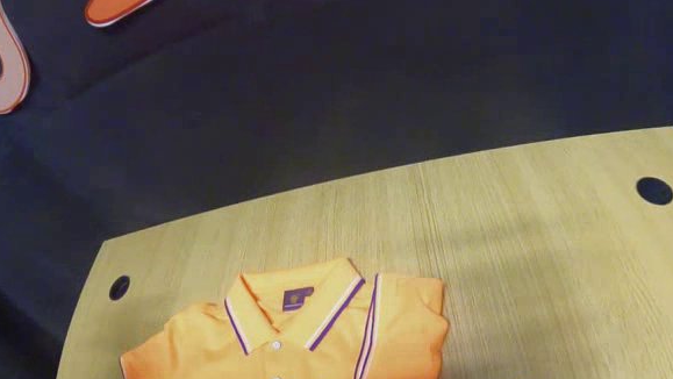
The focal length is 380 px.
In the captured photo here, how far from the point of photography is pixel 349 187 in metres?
0.531

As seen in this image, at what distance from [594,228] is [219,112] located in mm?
476

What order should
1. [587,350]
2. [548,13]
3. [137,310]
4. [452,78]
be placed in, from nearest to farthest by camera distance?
[587,350]
[548,13]
[452,78]
[137,310]

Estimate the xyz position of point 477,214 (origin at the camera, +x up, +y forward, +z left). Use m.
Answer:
(-0.031, 0.414, -0.165)

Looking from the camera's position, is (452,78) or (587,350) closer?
(587,350)

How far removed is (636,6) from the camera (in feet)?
0.887

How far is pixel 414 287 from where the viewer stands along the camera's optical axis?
0.352 m

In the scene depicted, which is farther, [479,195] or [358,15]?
[479,195]

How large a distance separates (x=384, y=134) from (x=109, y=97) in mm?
387

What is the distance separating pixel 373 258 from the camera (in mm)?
418

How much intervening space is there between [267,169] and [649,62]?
0.553 meters

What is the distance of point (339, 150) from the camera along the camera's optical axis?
0.505m

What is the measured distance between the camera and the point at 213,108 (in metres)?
0.448

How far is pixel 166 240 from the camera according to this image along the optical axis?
1.935ft

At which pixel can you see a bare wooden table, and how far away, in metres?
[592,278], 0.294 metres

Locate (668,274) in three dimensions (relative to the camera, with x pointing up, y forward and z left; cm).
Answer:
(-8.7, 25.5, -33.3)

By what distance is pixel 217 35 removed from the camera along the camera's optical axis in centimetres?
36.6

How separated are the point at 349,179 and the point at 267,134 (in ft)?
0.469
